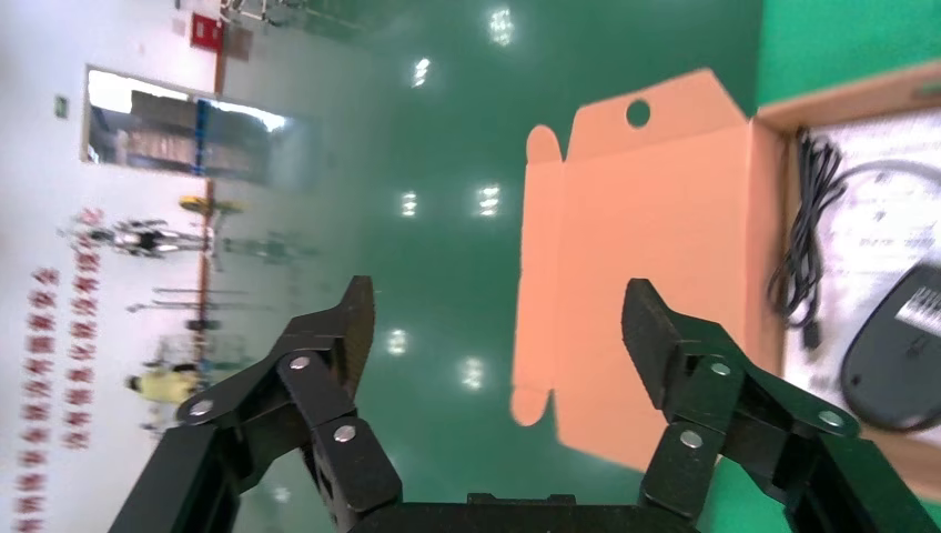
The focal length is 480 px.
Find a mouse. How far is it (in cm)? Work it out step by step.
Pixel: (887, 366)
Edges: (889, 291), (889, 430)
Size in the image = 430 − 291 = 139 px
Physical size ≈ 8.4 cm
Depth = focal length × physical size ÷ size in the image = 480 × 8.4 ÷ 139 = 29.0 cm
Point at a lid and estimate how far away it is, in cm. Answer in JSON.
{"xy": [655, 257], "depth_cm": 41.2}
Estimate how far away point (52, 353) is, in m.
2.920
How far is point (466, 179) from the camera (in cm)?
74.7
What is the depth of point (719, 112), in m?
0.386
